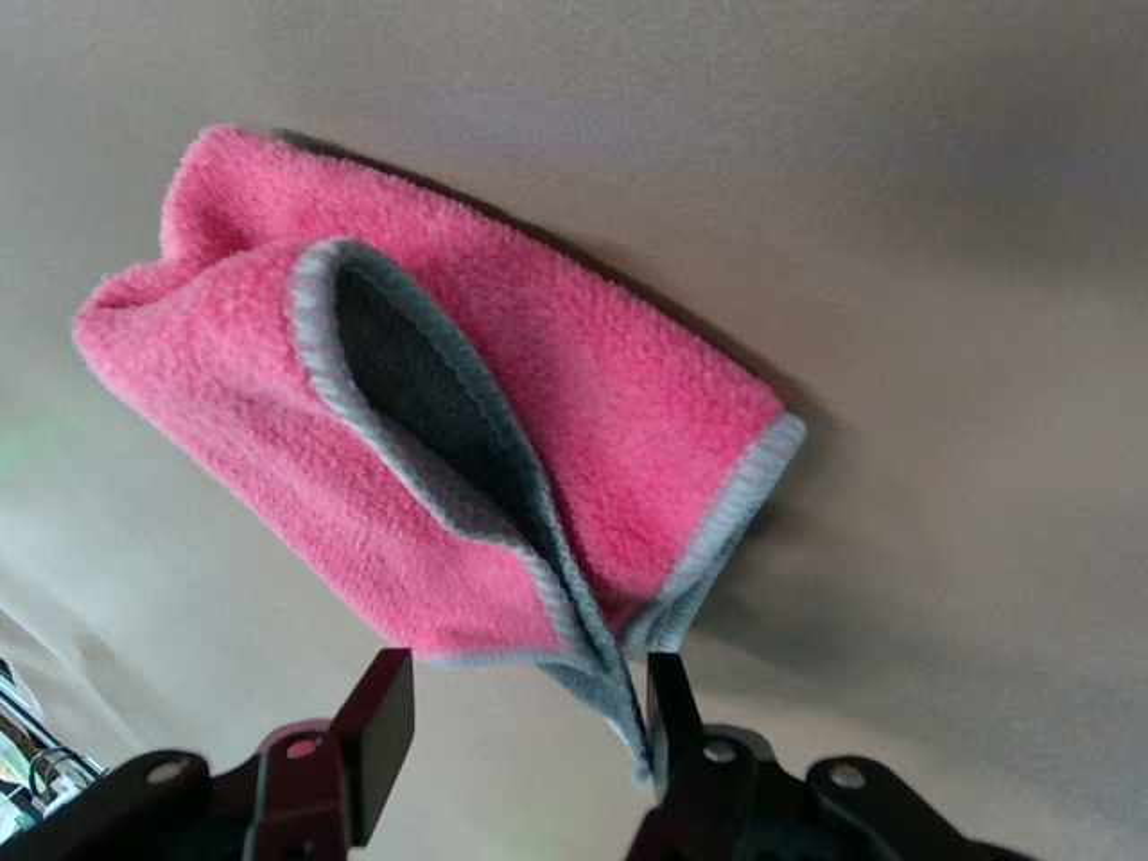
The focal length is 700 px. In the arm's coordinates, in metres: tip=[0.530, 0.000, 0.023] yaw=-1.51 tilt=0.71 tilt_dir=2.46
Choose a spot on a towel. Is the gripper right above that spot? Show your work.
Towel: pixel (521, 467)
Where the gripper would land: (584, 612)
Gap right in the picture ≈ -0.001 m
Gap up in the picture ≈ 0.062 m
Picture right, in the arm's axes = (cos(yaw), sin(yaw)) = (cos(-1.51), sin(-1.51)) = (0.061, -0.998)
Picture up, in the arm's axes = (-sin(yaw), cos(yaw)) = (0.998, 0.061)
Move = gap right × picture right + gap up × picture up = -0.001 × (0.061, -0.998) + 0.062 × (0.998, 0.061) = (0.062, 0.005) m
Target = tip + move = (0.530, 0.000) + (0.062, 0.005) = (0.592, 0.005) m
Length of the move = √(0.062² + 0.005²) = 0.062 m
Lined up (within 0.02 m)? 0.062 ≥ 0.02, so no
